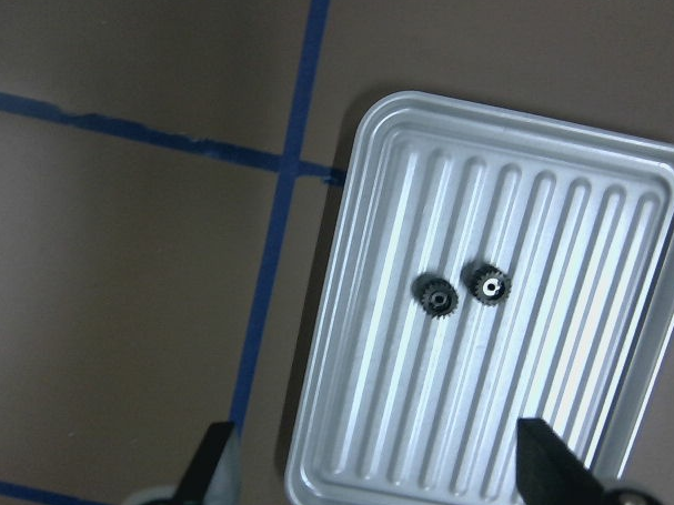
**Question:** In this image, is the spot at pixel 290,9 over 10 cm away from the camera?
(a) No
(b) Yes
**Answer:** b

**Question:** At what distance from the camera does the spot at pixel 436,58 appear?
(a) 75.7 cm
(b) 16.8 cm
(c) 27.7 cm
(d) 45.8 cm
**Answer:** c

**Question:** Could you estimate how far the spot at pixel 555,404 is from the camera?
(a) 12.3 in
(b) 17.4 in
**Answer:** a

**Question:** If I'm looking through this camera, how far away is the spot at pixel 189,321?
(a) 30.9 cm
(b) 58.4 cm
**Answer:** a

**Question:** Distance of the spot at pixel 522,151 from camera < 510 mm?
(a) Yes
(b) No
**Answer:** a

